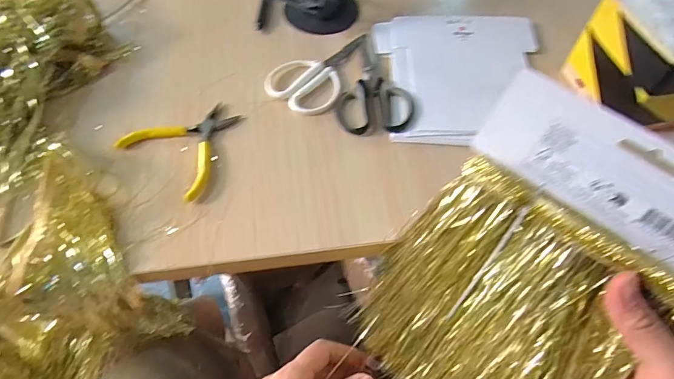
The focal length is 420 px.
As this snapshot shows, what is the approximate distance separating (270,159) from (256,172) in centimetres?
2.0

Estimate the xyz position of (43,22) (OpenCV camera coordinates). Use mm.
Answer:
(-305, -174, 432)

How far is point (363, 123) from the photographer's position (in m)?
0.420

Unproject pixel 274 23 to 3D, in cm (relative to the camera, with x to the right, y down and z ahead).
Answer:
(-7.7, -20.4, 51.2)

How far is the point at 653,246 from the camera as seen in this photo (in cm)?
23.0

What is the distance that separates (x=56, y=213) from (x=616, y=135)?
41.3 centimetres

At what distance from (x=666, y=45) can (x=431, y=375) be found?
1.034ft

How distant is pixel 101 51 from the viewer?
475 mm

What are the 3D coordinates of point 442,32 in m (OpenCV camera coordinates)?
(0.125, -0.186, 0.492)

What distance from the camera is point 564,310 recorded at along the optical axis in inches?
9.86

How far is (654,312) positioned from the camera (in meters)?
0.223

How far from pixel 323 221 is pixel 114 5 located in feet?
1.353

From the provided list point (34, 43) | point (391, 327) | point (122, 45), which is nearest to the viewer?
point (391, 327)

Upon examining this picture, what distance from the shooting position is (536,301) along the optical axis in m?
0.256

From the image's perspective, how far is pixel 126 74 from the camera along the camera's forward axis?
0.471 m

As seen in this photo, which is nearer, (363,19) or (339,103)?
(339,103)

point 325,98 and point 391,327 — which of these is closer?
point 391,327

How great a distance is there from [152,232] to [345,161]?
18.4cm

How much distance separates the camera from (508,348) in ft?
0.885

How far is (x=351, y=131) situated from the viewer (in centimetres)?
41.9

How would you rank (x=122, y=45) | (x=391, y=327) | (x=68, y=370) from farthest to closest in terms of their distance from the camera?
(x=68, y=370), (x=122, y=45), (x=391, y=327)

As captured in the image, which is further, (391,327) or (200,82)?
(200,82)

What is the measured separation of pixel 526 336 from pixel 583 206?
0.090 m
